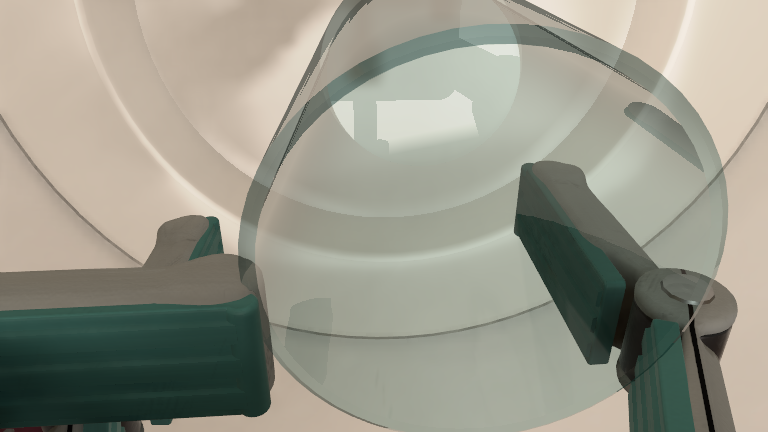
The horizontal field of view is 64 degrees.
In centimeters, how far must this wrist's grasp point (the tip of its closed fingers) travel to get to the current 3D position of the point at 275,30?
13.4

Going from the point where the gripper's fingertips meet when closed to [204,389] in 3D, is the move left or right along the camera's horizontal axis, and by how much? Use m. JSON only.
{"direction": "left", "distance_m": 0.020}

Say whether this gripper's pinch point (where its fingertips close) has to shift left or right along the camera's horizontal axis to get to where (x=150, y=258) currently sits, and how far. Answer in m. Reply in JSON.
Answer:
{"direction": "left", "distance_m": 0.047}

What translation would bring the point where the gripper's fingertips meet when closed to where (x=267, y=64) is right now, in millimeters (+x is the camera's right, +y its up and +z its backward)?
(-43, 63, -111)

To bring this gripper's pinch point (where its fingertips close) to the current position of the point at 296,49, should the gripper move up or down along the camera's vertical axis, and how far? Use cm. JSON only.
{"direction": "up", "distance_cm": 6.8}

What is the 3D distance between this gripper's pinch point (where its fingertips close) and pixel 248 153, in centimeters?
14.4

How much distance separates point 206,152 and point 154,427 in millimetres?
182

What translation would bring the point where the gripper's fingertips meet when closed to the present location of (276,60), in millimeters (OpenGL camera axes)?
(-39, 64, -111)

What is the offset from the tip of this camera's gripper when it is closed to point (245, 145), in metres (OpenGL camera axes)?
(-0.056, 0.033, -0.128)

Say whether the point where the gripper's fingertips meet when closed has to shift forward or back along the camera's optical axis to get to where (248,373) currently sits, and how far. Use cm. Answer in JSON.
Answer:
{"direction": "back", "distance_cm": 5.5}

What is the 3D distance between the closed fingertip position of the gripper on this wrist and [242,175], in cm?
14.7

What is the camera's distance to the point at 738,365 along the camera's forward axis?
342 mm

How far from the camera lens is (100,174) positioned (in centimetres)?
25.3

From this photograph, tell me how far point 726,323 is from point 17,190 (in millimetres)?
282

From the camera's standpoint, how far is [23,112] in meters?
0.238

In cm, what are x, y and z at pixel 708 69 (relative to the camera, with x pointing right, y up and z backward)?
(12.6, 5.7, -24.0)

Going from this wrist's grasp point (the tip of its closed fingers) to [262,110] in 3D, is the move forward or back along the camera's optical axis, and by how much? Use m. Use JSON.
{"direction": "forward", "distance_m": 0.121}

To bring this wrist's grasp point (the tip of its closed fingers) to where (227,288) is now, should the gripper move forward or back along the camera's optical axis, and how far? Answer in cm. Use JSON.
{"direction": "back", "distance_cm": 5.7}

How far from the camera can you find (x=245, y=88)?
249mm
